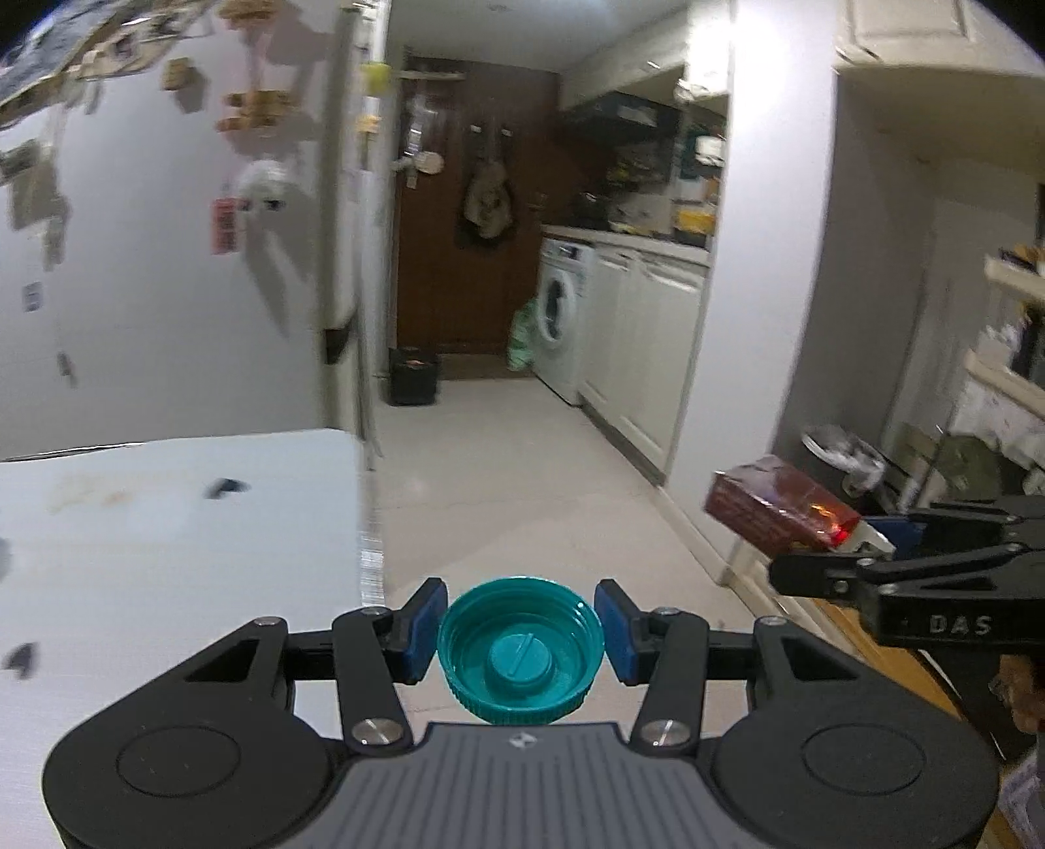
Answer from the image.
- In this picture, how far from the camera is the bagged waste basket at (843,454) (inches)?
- 41.2 in
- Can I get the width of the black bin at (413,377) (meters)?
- 0.253 m
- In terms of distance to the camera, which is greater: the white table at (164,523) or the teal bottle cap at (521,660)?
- The white table
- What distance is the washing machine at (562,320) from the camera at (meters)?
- 2.433 m
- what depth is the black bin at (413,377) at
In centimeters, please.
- 232.3 cm
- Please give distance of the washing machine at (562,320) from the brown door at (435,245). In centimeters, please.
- 94.8 cm
